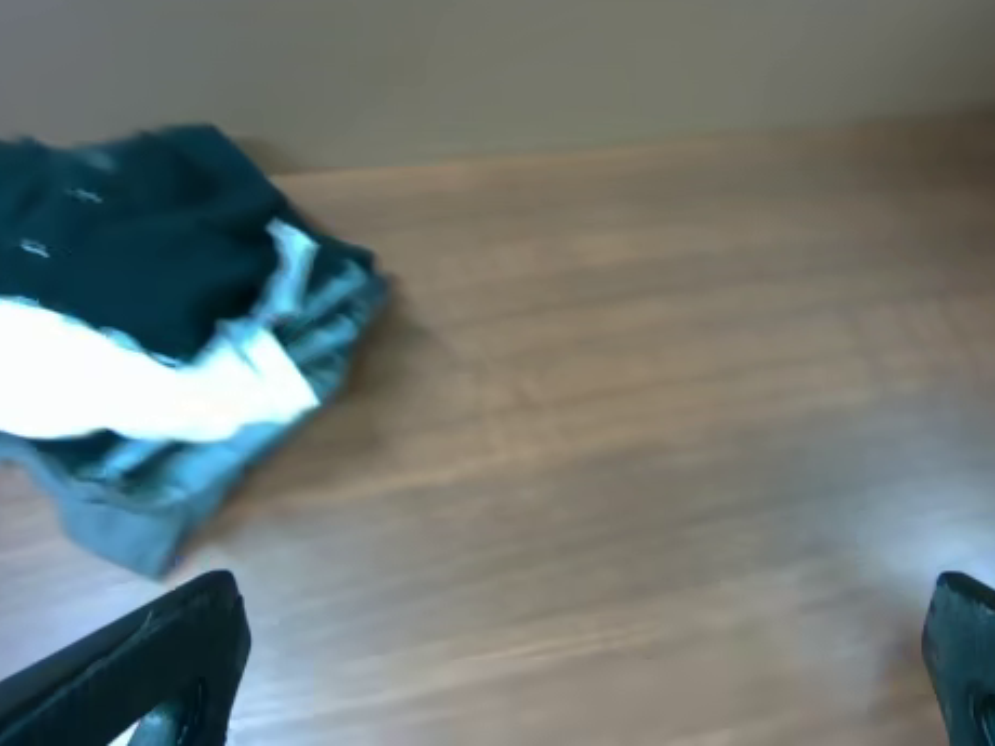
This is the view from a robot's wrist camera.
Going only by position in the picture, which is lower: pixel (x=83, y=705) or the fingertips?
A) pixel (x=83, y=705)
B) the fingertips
A
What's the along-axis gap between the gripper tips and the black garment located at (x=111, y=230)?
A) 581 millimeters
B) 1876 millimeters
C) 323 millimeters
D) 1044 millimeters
C
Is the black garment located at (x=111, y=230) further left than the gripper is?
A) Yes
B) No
A
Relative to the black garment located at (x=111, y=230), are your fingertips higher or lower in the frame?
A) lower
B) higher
A
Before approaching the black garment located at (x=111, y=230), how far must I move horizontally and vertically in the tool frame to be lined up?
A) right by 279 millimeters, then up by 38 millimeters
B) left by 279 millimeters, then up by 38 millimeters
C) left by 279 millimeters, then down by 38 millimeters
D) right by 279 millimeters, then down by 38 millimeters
C
